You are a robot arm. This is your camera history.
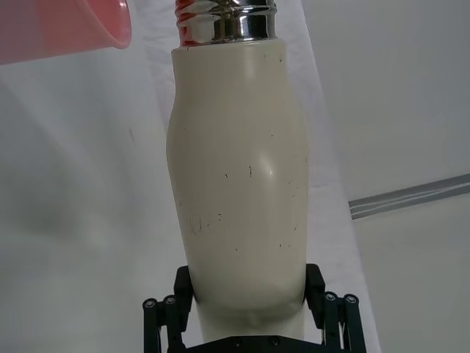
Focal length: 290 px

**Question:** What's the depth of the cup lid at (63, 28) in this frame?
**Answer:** Roughly 4.1 inches from the viewpoint.

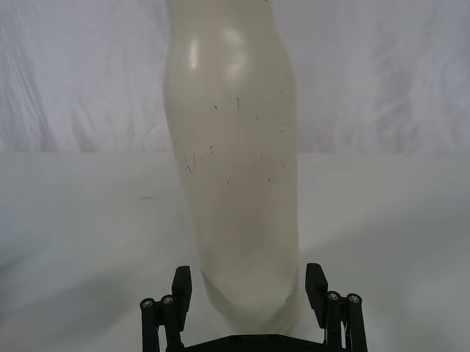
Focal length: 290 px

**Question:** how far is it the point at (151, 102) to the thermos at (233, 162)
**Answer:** The distance is about 20.0 inches.

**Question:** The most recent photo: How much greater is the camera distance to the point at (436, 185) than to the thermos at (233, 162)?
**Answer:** About 8.8 inches further away.

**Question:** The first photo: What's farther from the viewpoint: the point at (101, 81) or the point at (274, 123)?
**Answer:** Looks like the point at (101, 81).

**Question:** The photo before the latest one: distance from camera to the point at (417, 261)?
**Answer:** Roughly 29.2 inches from the viewpoint.

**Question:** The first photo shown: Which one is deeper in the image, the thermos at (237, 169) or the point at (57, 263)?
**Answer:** The point at (57, 263) is more distant.

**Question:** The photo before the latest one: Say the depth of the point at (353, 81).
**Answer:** Maybe 26.6 inches.

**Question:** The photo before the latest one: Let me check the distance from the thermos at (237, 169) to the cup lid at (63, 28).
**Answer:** The distance is about 3.2 inches.

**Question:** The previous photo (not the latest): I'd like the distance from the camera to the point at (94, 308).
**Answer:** Looks like 7.8 inches.

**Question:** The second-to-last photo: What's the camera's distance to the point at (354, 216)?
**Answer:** Approximately 29.0 inches.

